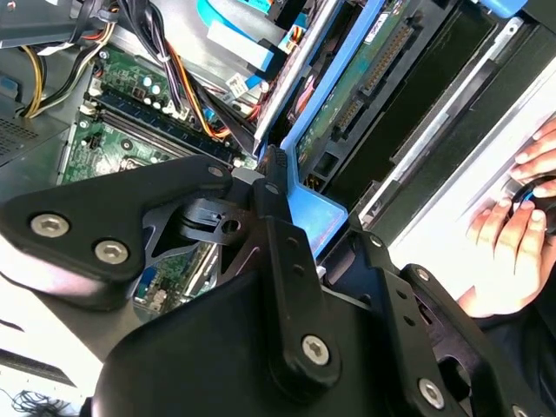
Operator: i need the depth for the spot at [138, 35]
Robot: roughly 0.239 metres
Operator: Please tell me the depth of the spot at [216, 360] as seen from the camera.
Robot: roughly 0.061 metres
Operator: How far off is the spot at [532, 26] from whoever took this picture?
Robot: roughly 0.157 metres
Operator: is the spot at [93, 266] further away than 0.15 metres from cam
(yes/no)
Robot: no
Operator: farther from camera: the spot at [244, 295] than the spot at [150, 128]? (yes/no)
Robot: no
